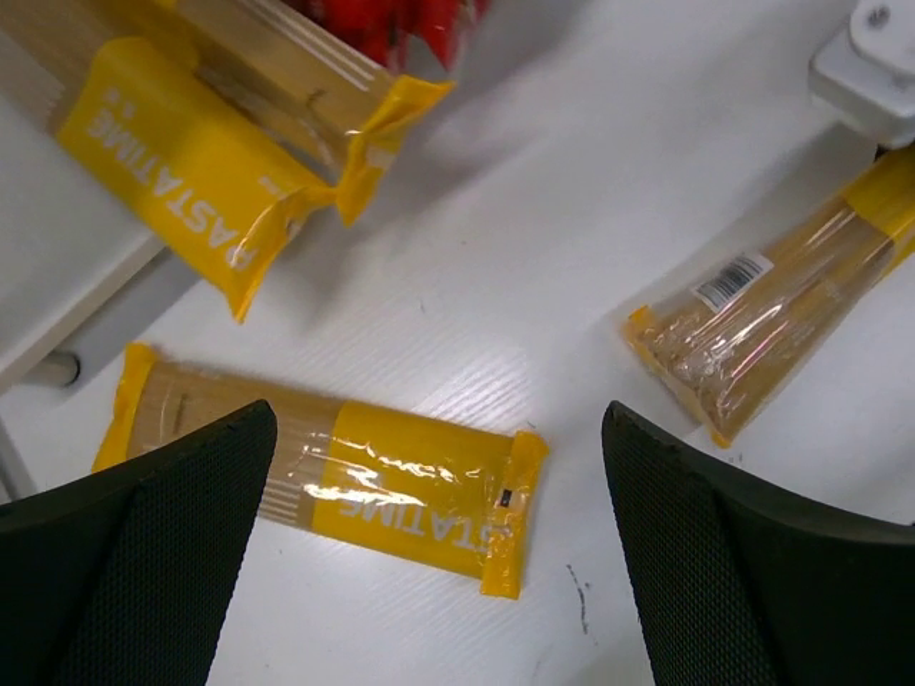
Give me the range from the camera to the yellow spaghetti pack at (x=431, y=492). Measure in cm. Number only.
32
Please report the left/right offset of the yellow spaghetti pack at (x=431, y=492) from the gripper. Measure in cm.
1 to the left
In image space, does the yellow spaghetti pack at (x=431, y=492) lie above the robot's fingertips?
no
